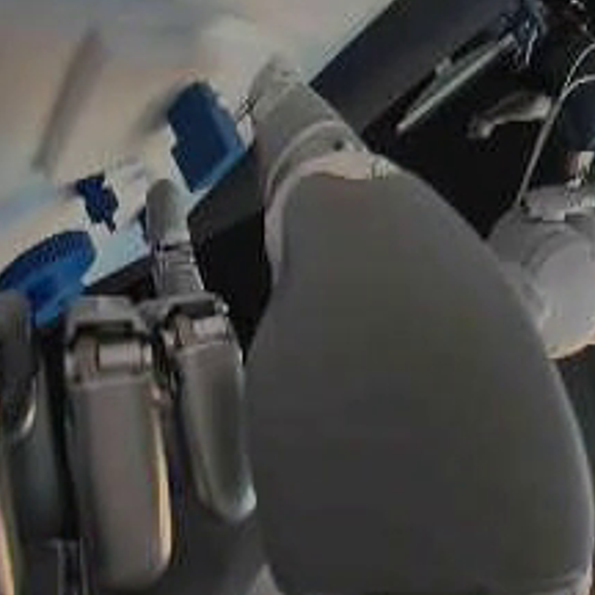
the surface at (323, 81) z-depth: 0.233 meters
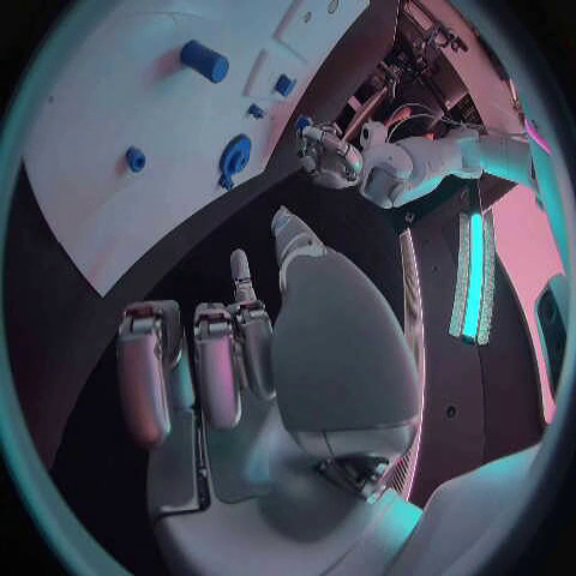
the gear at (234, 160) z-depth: 0.210 meters
